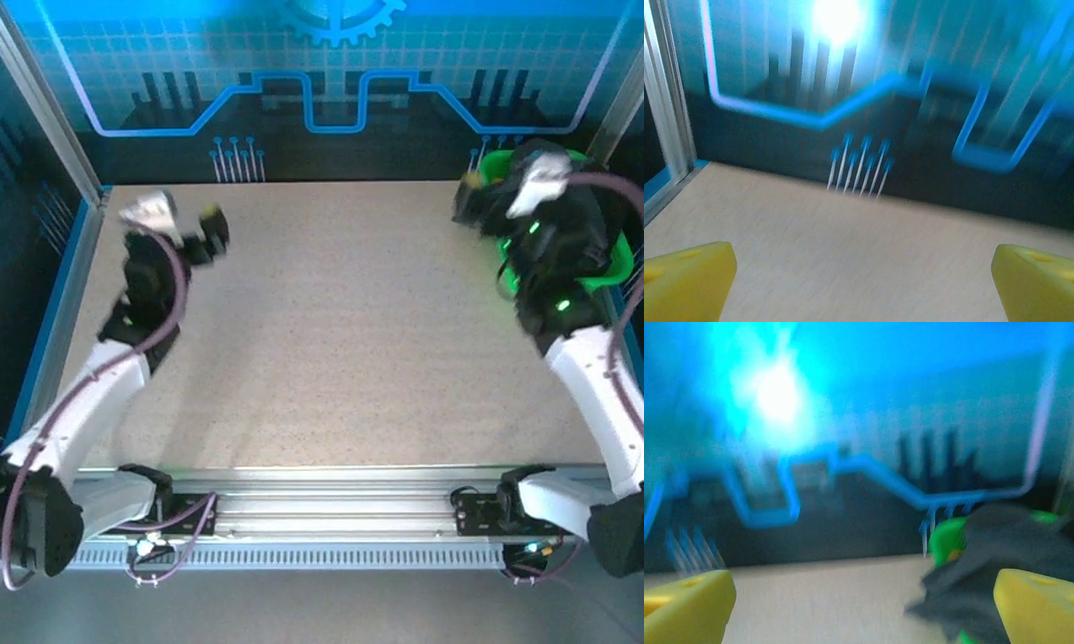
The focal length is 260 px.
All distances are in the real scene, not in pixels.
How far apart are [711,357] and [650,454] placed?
9.45 inches

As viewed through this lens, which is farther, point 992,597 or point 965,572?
point 965,572

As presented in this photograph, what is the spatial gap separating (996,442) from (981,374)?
126 millimetres

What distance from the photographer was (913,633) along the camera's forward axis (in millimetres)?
457

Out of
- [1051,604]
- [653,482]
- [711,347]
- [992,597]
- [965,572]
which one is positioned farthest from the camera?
[653,482]

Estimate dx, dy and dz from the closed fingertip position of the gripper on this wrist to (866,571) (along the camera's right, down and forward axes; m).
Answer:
(0.014, 0.158, 0.497)

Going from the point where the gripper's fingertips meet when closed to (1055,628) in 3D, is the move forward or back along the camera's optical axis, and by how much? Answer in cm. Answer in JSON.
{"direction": "back", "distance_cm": 2.7}

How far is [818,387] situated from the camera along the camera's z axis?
43.5 centimetres

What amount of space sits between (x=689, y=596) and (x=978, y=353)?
1.508 ft

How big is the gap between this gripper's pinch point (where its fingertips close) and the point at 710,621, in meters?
0.050

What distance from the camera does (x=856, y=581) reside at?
1.873 feet

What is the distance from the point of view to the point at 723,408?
458 millimetres

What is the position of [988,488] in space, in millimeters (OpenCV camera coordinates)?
(252, 5, 514)

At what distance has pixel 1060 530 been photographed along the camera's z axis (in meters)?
0.452

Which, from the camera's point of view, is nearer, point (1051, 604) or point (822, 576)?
point (1051, 604)

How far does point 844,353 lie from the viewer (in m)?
0.406

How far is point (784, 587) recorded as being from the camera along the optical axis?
58.6cm

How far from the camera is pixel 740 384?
17.17 inches

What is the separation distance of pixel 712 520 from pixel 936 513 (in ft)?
1.608

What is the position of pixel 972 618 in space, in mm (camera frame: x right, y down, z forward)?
(144, 171, 335)

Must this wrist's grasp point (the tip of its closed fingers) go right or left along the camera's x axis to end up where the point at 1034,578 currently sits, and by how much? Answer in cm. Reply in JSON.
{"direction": "right", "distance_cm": 5.3}

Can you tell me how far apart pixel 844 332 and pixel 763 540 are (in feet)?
1.512

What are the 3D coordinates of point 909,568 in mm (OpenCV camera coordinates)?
(108, 184, 577)

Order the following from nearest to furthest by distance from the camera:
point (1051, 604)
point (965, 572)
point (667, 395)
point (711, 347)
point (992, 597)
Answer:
point (1051, 604) < point (992, 597) < point (965, 572) < point (711, 347) < point (667, 395)

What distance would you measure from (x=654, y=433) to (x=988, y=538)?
0.603 meters

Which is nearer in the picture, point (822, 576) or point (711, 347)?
point (711, 347)

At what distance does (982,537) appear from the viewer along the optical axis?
378mm
